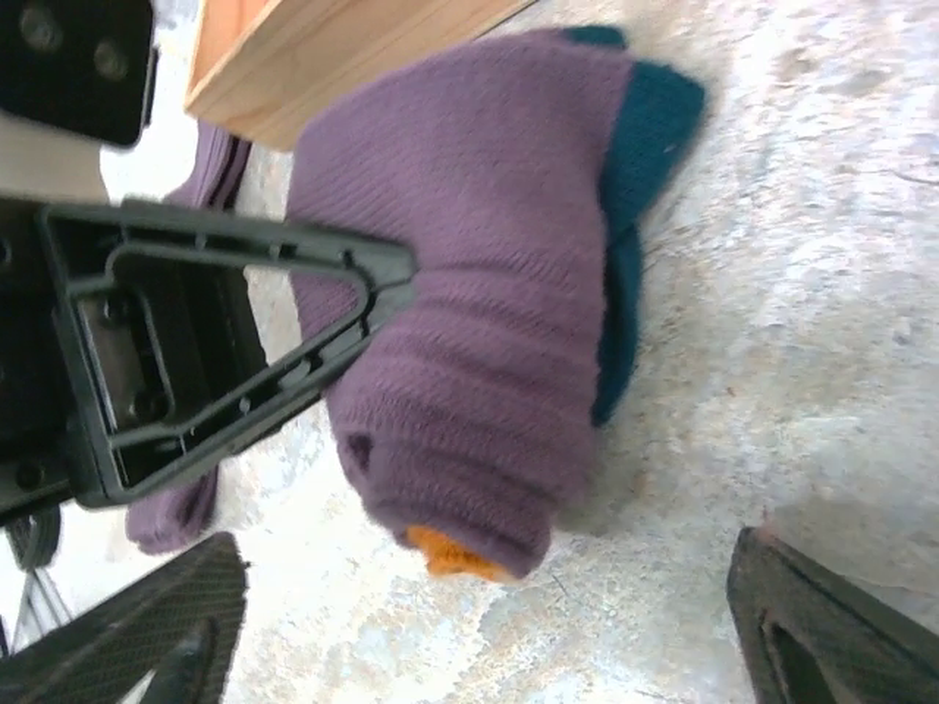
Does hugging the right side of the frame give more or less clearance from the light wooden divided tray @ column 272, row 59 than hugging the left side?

more

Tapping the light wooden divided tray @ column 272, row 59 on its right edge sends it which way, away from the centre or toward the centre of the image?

away from the centre

